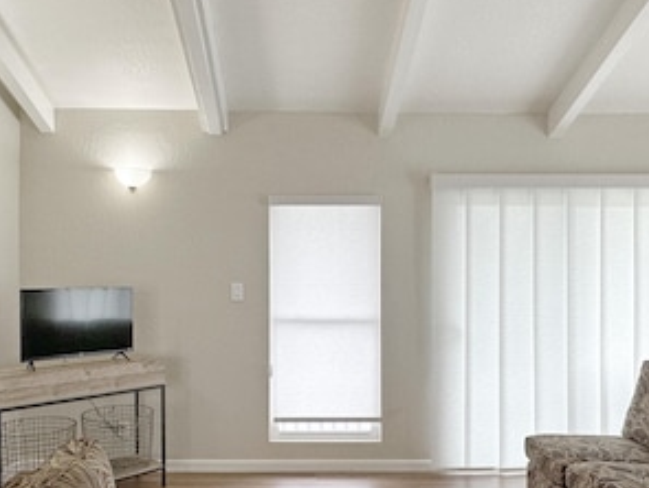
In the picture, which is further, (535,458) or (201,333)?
(201,333)

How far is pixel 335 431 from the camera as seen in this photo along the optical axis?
19.3 ft

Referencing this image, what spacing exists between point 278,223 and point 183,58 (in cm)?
129

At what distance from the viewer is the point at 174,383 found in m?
5.91

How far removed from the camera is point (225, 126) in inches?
234

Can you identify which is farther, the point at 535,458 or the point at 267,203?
the point at 267,203

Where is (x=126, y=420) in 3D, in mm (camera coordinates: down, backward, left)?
(1286, -5894, 1421)

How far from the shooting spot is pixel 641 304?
5738 millimetres

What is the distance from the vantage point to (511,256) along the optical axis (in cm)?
578

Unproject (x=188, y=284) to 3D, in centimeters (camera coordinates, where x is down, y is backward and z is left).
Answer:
(31, -596, 97)

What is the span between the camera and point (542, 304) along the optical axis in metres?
5.75

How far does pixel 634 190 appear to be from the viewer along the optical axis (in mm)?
5786

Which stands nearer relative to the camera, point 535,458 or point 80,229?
point 535,458

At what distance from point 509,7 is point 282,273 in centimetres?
242

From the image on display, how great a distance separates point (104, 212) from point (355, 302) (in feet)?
6.23

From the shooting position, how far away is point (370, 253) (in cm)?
595

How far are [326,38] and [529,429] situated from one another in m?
3.00

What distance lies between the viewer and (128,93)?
5835mm

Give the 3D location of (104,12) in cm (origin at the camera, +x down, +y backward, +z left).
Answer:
(-129, -490, 123)

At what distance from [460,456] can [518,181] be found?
2.01 metres

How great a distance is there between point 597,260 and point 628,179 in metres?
0.62
